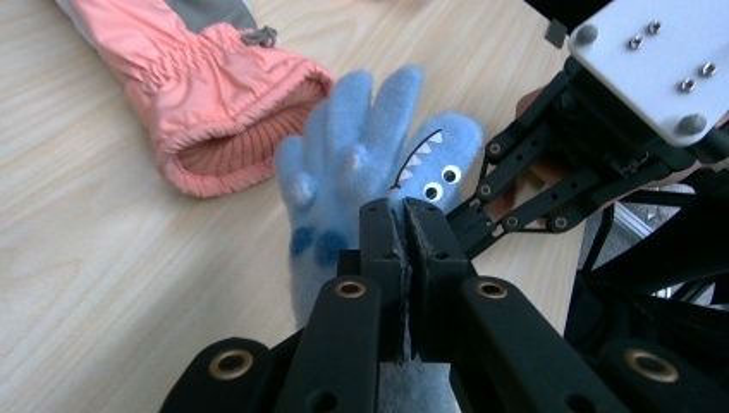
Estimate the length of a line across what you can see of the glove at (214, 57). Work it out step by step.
Real size ~ 7.9 cm
Edge pixels: (132, 107), (265, 27)
Size in the image = sqrt((265 - 132)**2 + (107 - 27)**2) = 155 px
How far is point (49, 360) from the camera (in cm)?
14.0
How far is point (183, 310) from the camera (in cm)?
16.3
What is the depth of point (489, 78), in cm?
32.2
